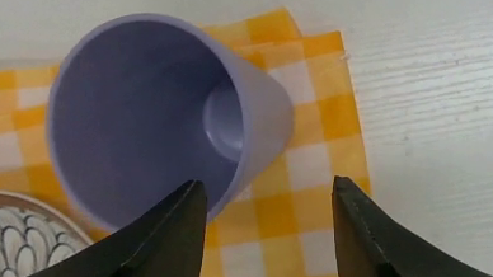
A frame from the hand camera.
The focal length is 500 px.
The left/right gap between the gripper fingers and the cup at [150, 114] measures 0.062 m to the left.
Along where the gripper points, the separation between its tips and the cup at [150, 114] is 0.084 m.
